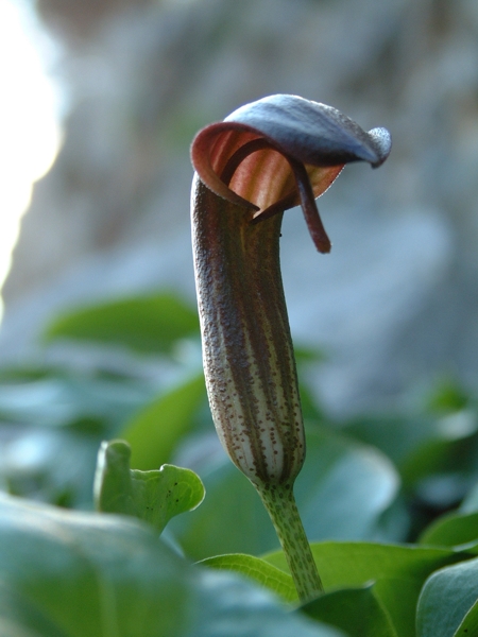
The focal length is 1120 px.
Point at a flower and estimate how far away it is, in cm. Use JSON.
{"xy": [251, 287], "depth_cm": 12.2}
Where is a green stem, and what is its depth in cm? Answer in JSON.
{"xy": [292, 539], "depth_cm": 12.0}
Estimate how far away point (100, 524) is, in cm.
9.6
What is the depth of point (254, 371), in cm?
12.1
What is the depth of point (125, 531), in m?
0.096
